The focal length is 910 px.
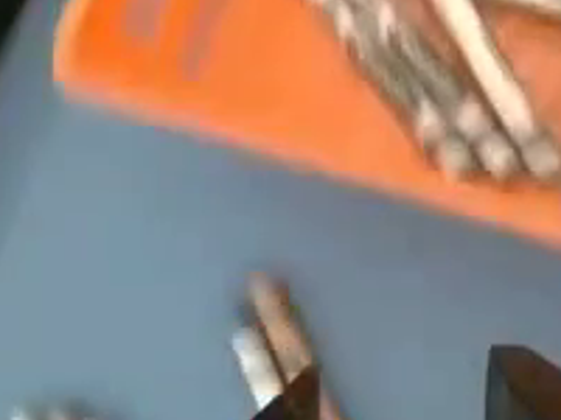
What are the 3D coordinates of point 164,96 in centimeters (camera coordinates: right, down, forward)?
(-2.5, -2.4, 19.7)

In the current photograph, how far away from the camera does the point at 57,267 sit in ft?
0.84

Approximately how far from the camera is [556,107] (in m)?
0.22

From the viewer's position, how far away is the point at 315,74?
0.796 ft

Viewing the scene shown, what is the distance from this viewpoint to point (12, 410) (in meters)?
0.25

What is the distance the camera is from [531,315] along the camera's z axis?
0.22m

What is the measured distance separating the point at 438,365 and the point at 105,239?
9.8 cm

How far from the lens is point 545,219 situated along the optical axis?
0.550 feet

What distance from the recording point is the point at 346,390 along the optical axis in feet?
0.75

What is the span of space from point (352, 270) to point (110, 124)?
0.08m

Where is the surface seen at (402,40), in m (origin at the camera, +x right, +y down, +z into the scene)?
(0.031, -0.042, 0.228)

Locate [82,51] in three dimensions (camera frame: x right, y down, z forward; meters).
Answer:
(-0.044, -0.035, 0.204)

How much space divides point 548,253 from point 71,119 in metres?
0.14

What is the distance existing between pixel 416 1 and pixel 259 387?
0.11 m

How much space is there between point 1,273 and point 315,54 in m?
0.11

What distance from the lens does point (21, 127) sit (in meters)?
0.27

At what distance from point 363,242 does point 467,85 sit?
4.7 cm

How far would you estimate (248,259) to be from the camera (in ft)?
0.80
